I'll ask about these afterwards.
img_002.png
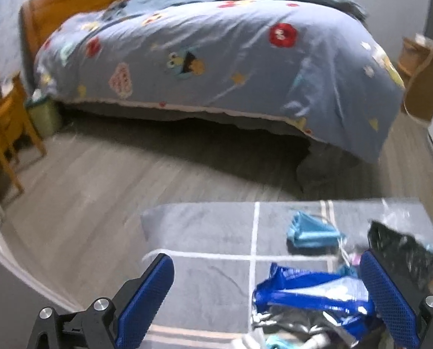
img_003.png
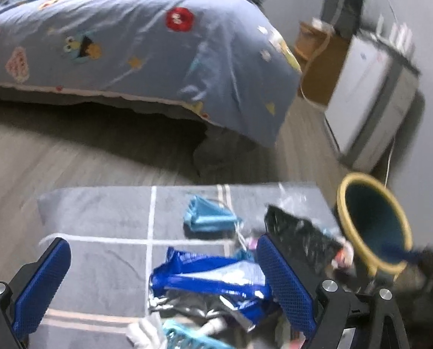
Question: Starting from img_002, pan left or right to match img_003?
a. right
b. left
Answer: a. right

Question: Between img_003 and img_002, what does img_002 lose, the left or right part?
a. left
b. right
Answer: b. right

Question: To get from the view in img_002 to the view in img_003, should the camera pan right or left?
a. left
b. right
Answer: b. right

